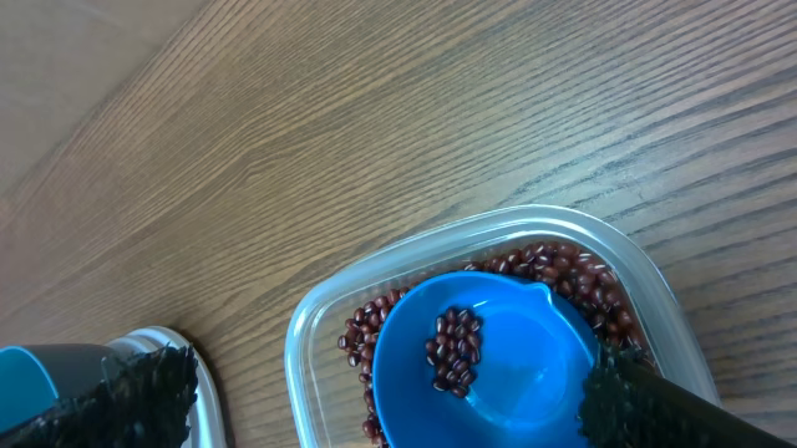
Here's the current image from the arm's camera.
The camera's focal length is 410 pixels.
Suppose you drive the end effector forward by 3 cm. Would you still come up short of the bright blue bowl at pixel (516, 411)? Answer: Yes.
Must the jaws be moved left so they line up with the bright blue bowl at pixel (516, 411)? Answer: No.
